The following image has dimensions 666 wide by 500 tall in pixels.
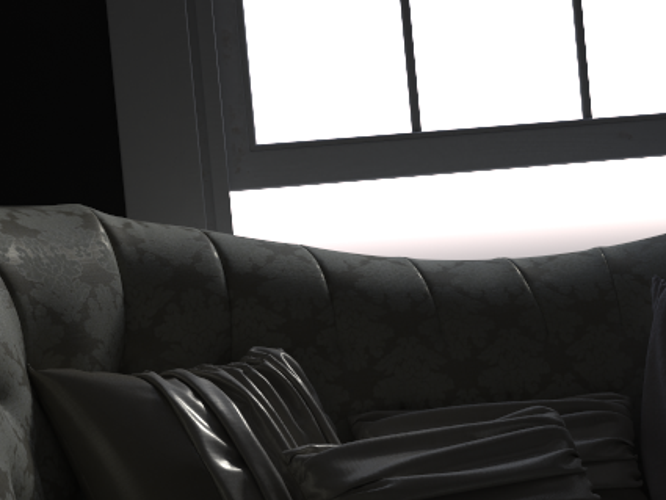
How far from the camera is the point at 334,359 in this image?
8.69ft

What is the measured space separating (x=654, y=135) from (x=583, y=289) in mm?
774

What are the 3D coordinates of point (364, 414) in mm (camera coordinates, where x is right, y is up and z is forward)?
(59, -307, 2581)

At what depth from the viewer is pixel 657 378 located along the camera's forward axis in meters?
2.59

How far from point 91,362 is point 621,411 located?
98 cm

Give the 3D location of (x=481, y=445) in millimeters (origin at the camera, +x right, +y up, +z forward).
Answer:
(244, -322, 2265)

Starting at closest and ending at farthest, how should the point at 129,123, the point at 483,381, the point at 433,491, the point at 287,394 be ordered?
the point at 433,491 → the point at 287,394 → the point at 483,381 → the point at 129,123

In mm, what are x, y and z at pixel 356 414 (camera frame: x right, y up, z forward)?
(44, -308, 2590)

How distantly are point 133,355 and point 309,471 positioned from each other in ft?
1.69

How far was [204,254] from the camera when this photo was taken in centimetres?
267

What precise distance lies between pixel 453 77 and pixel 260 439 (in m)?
1.37

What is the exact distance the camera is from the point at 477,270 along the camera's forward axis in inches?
112

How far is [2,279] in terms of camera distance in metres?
2.29

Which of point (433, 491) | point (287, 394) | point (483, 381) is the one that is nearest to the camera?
point (433, 491)

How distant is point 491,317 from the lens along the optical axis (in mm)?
2727

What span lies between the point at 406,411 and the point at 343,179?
865 millimetres

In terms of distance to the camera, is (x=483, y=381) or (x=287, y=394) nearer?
(x=287, y=394)

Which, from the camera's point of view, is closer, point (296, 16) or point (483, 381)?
point (483, 381)

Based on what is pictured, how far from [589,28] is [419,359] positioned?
1176 millimetres

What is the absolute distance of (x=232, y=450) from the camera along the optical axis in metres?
2.24

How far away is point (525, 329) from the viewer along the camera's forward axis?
2.72 meters

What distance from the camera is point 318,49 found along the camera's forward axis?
335cm

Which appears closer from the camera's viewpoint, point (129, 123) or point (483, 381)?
point (483, 381)
